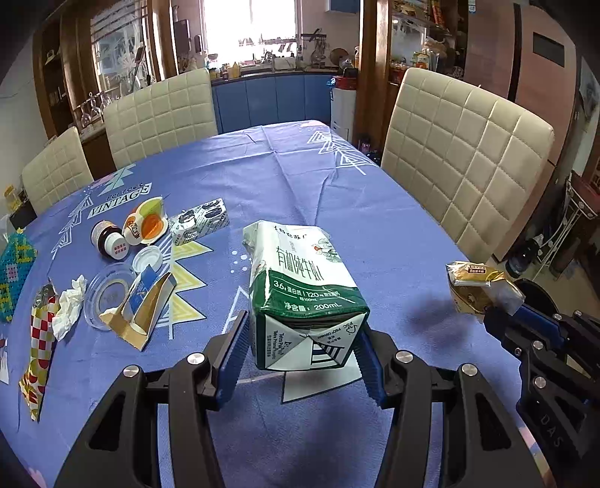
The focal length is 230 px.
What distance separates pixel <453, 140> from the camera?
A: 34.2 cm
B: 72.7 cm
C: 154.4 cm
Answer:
A
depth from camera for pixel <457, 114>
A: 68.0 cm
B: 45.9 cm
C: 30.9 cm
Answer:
C
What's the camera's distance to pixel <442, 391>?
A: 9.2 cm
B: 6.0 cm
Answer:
B
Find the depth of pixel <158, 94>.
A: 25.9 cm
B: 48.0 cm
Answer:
B
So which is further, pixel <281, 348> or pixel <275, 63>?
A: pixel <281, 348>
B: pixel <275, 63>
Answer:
B
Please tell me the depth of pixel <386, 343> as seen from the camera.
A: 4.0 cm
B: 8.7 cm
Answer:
B
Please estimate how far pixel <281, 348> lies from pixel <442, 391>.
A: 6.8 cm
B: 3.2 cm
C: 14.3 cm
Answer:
A
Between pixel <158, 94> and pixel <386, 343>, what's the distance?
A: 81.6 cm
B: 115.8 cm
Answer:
A
